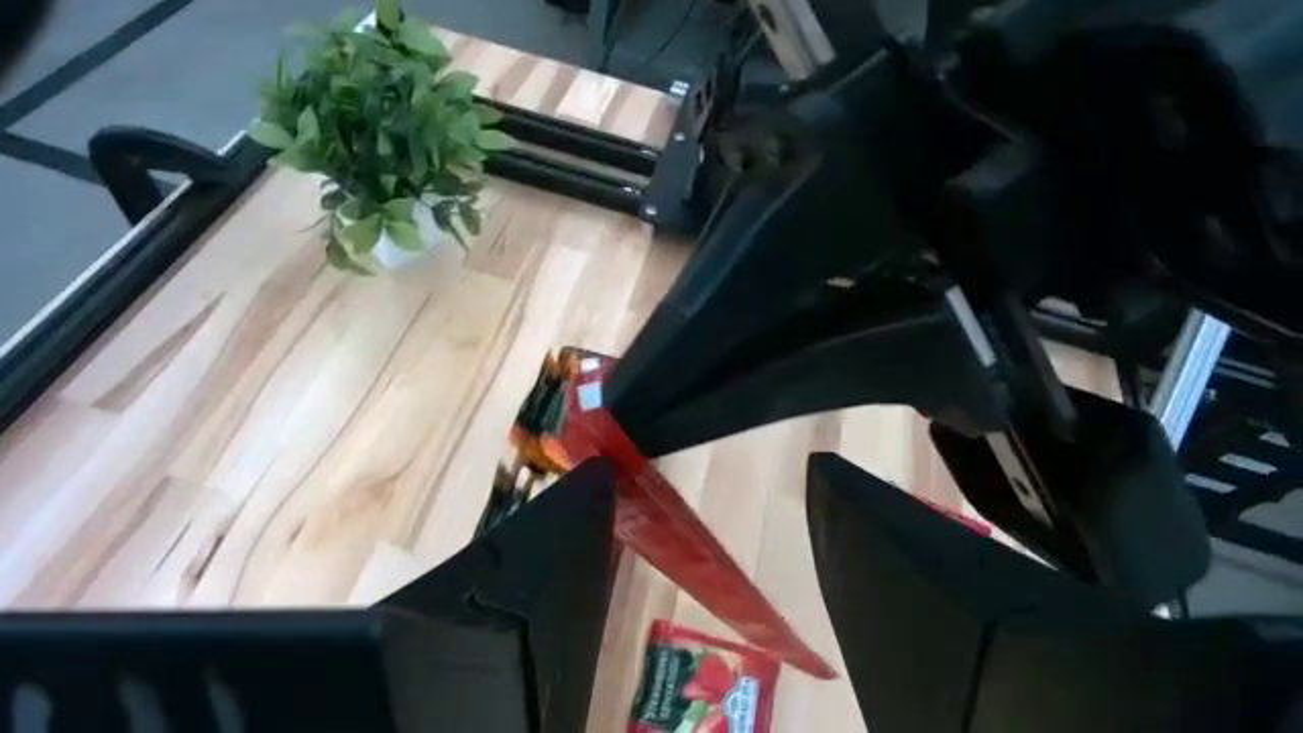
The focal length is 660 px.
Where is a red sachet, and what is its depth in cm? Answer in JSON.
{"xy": [707, 674], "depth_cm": 36.1}
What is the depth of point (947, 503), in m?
0.452
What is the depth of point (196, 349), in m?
0.429
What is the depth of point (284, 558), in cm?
36.5
